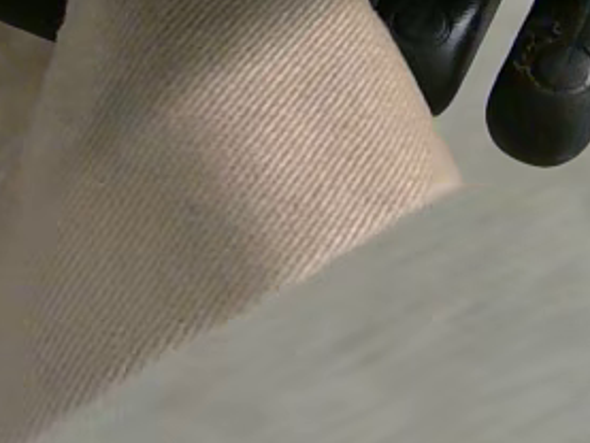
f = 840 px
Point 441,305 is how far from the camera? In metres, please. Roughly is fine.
It's about 0.55 m away.

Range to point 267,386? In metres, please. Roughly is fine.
0.54 m.

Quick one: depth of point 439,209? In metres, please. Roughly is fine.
I'd estimate 0.55 m.

